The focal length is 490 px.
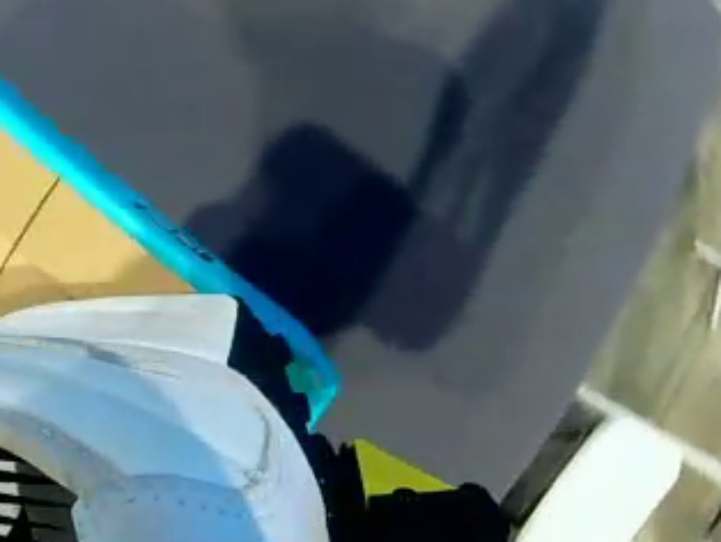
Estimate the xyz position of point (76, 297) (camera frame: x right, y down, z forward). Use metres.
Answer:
(-0.205, 0.021, 0.310)

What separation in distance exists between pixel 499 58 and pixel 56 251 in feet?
1.281

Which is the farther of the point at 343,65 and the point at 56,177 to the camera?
the point at 343,65

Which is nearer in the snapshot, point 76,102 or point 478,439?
point 76,102

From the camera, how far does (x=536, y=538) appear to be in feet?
2.622

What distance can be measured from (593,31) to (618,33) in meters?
0.038

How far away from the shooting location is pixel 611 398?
52.54 inches

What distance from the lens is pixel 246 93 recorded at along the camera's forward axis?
0.337m

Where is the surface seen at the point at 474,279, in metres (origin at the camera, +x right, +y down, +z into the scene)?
(0.090, 0.007, 0.379)

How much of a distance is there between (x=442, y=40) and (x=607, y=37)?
0.194 m

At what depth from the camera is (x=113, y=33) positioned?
313 mm

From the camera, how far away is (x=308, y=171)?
13.74 inches

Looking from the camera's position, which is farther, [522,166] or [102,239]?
[522,166]

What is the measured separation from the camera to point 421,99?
366mm

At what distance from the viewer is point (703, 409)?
4.744 feet

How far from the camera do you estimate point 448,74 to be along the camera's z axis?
371mm

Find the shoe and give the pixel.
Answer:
(166, 485)

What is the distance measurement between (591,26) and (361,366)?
393mm
